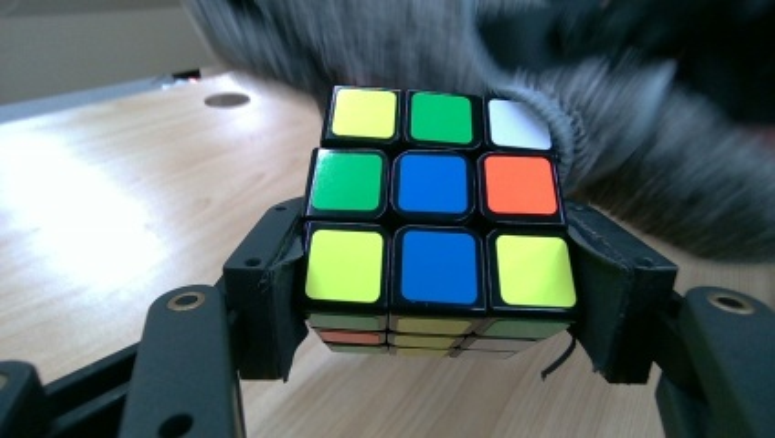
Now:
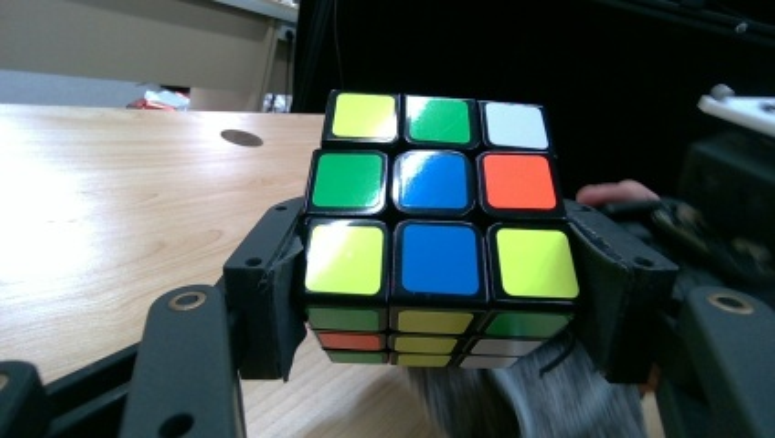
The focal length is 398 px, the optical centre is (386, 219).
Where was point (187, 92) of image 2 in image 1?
[198, 75]
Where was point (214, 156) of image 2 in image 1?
[199, 125]
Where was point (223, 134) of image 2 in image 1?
[207, 100]
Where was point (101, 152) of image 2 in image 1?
[83, 150]
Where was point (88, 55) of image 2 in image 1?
[93, 65]
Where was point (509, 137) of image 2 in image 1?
moved
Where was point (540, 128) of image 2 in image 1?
moved
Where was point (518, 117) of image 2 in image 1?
moved
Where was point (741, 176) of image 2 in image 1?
out of view
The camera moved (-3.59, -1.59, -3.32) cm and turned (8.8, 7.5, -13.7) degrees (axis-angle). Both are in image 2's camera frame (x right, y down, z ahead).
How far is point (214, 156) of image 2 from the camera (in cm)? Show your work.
In image 1: (199, 125)
Lens distortion: small
Without the rotation = (199, 125) rotated by (-8.8, -7.5, 13.7) degrees = (161, 134)
Disparity in x = 161 - 214 = -53 px
Pixels from centre = 161 - 386 = -225 px
Depth = (focal length × move right - pixels from centre × move ahead) / disparity = (398 × (-3.59) - (-225) × (-3.32)) / (-53) = (-1428.82 - 747) / (-53) = -2175.82 / (-53) = 41.1 cm
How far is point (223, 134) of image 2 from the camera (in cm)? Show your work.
In image 1: (207, 100)
Lens distortion: small
Without the rotation = (207, 100) rotated by (-8.8, -7.5, 13.7) degrees = (178, 113)
Disparity in x = 178 - 223 = -45 px
Pixels from centre = 178 - 386 = -208 px
Depth = (focal length × move right - pixels from centre × move ahead) / disparity = (398 × (-3.59) - (-208) × (-3.32)) / (-45) = (-1428.82 - 690.56) / (-45) = -2119.38 / (-45) = 47.1 cm
